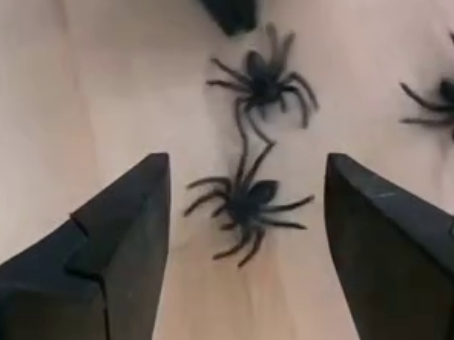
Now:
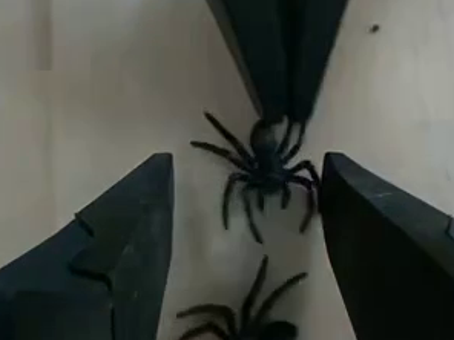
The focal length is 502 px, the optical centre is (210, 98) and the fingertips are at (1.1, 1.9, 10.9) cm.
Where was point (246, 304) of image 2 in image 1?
[238, 173]
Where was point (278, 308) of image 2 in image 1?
[260, 171]
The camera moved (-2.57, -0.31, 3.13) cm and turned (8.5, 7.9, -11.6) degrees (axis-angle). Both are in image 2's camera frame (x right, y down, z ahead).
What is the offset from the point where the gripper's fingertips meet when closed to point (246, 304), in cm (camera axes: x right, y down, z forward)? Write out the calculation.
Same point in image 1: (238, 173)
Lens distortion: small
Without the rotation = (238, 173) rotated by (-8.5, -7.9, 11.6) degrees = (145, 249)
Parallax in x = 145 − 246 = -101 px
Pixels from centre = 145 − 210 = -65 px
Depth = (focal length × move right − pixels from centre × move ahead) ÷ parallax = (502 × (-2.57) − (-65) × 3.13) ÷ (-101) = (-1290.14 − (-203.45)) ÷ (-101) = -1086.69 ÷ (-101) = 10.8 cm
Right of the camera = (x − centre x) × depth ÷ focal length = (246 − 210) × 10.8 ÷ 502 = 0.8 cm
Down from the camera = (y − centre y) × depth ÷ focal length = (304 − 98) × 10.8 ÷ 502 = 4.4 cm
Offset = (right, down, depth) − fingertips = (0.8, 4.4, 10.8) − (1.1, 1.9, 10.9) = (-0.3, 2.5, -0.1) cm
If I closed now, would that point be between the fingertips? no
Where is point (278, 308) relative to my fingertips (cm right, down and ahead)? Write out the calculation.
Same point in image 1: (260, 171)
Lens distortion: small
Without the rotation = (260, 171) rotated by (-8.5, -7.9, 11.6) degrees = (168, 251)
Parallax in x = 168 − 278 = -110 px
Pixels from centre = 168 − 210 = -42 px
Depth = (focal length × move right − pixels from centre × move ahead) ÷ parallax = (502 × (-2.57) − (-42) × 3.13) ÷ (-110) = (-1290.14 − (-131.46)) ÷ (-110) = -1158.68 ÷ (-110) = 10.5 cm
Right of the camera = (x − centre x) × depth ÷ focal length = (278 − 210) × 10.5 ÷ 502 = 1.4 cm
Down from the camera = (y − centre y) × depth ÷ focal length = (308 − 98) × 10.5 ÷ 502 = 4.4 cm
Offset = (right, down, depth) − fingertips = (1.4, 4.4, 10.5) − (1.1, 1.9, 10.9) = (0.3, 2.5, -0.4) cm
If I closed now, would that point be between the fingertips? no
